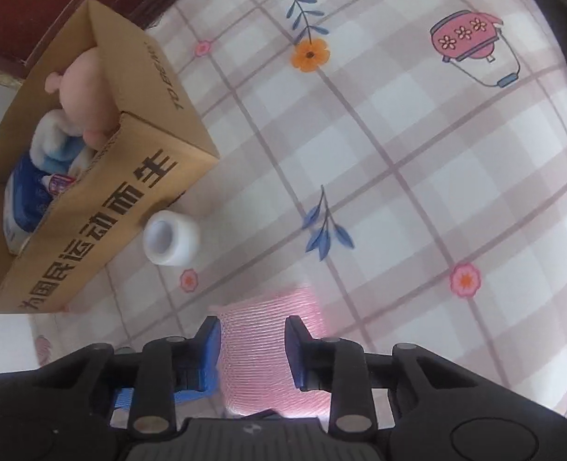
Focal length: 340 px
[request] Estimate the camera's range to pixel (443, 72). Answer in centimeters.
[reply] 21.6 centimeters.
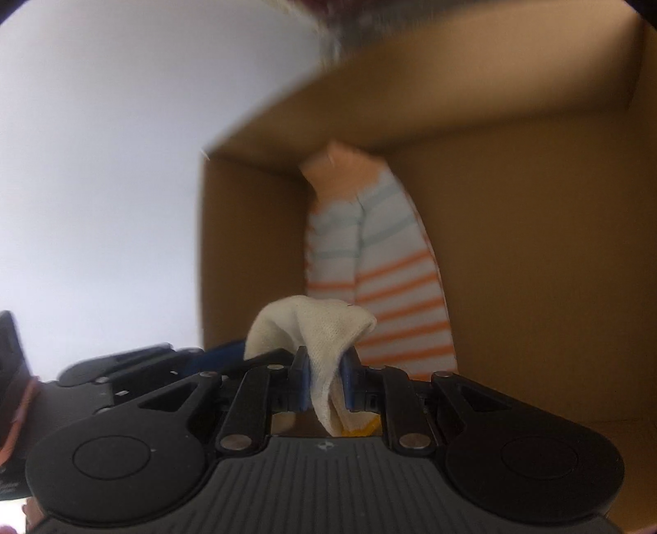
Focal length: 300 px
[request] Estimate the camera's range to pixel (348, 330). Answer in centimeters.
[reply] 12.6 centimeters.
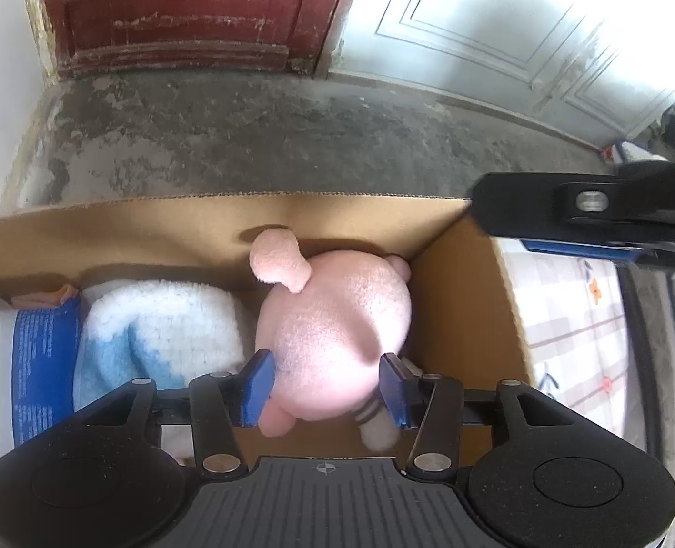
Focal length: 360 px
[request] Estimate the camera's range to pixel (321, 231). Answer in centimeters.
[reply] 17.3 centimeters.
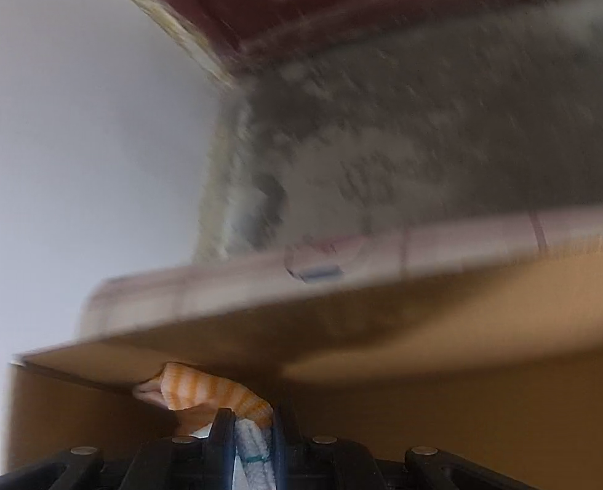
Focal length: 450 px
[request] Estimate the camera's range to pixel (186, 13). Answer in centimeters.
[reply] 88.2 centimeters.
